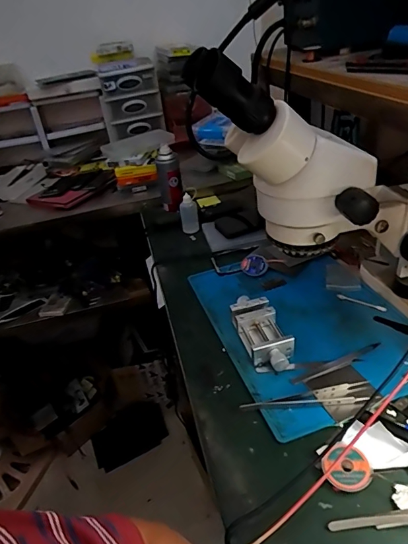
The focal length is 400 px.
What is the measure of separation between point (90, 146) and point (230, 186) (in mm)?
447

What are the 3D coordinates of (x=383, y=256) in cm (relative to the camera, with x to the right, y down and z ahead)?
(28.7, -2.5, 64.0)

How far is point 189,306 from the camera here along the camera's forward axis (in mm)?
638

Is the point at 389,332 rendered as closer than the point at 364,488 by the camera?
No

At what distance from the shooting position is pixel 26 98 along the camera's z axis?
1.079 meters

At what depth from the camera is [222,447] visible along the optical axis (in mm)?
432

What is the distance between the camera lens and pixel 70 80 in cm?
107.8

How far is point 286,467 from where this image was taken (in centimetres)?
40.2

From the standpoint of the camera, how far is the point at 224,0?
4.099 feet

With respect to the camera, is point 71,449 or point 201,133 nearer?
point 201,133

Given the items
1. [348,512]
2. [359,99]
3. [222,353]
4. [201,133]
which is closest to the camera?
[348,512]

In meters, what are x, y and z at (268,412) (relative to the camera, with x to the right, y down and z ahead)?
(0.072, 0.159, 0.451)

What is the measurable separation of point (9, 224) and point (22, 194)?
150 mm

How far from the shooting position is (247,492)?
0.385 metres

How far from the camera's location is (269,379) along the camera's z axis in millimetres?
498

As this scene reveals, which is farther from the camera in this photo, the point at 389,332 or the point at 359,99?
the point at 359,99

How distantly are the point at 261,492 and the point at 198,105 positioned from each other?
0.930 metres

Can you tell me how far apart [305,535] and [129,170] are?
0.807m

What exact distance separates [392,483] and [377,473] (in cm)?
1.4

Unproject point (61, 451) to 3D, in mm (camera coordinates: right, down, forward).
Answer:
(-443, 559, 1249)

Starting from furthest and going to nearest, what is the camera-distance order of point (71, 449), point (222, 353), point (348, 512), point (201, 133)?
point (71, 449)
point (201, 133)
point (222, 353)
point (348, 512)

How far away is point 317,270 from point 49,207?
2.124 feet

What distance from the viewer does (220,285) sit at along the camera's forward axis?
2.208 feet
